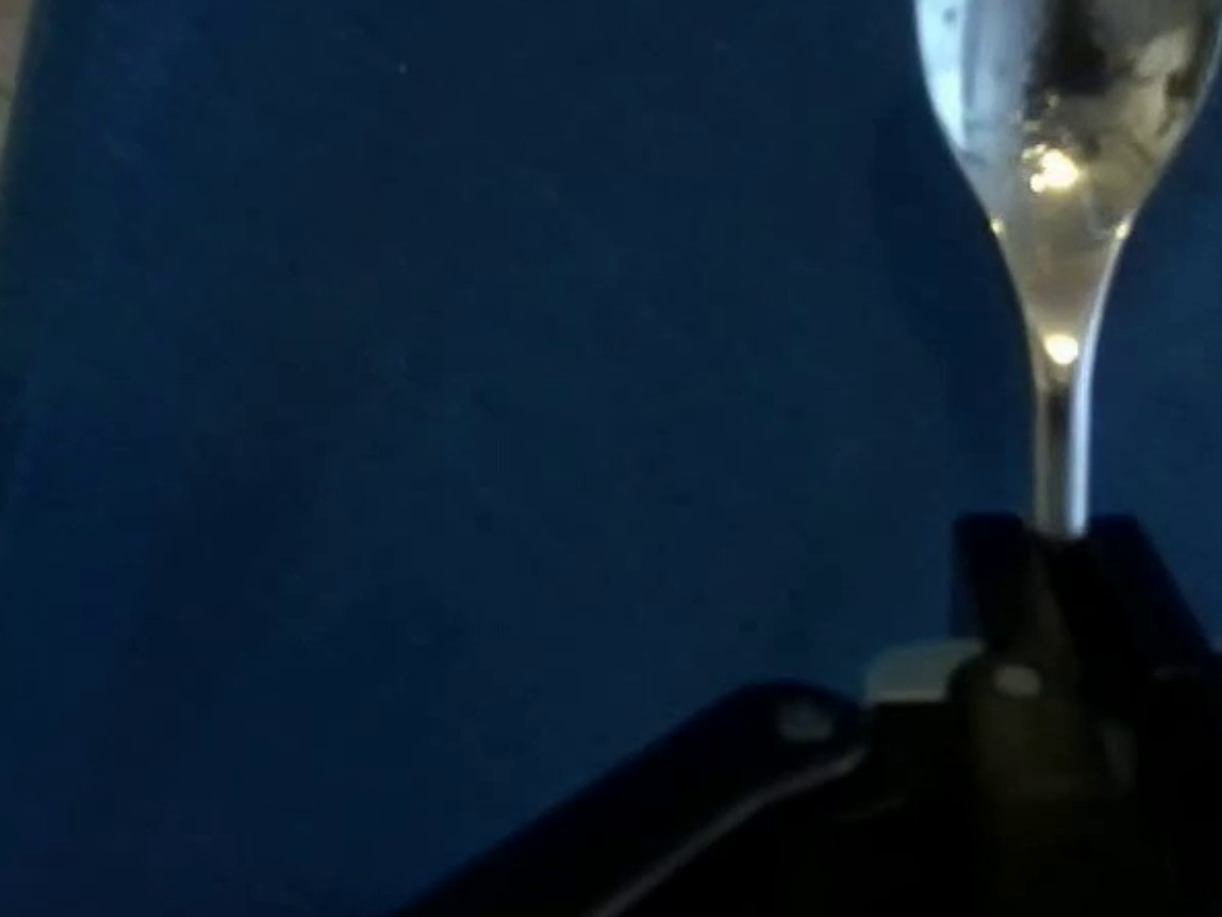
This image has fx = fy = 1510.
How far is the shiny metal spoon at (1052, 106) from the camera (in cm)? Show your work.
Physical size ~ 2.8 cm
Edge pixels: (931, 106), (1204, 106)
Size in the image = 1204 - 931 = 273 px
Distance from the camera = focal length * physical size / size in the image = 1510 * 2.8 / 273 = 15.5 cm
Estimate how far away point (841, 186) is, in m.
0.196
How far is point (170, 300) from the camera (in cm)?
20.5
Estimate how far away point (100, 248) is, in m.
0.205
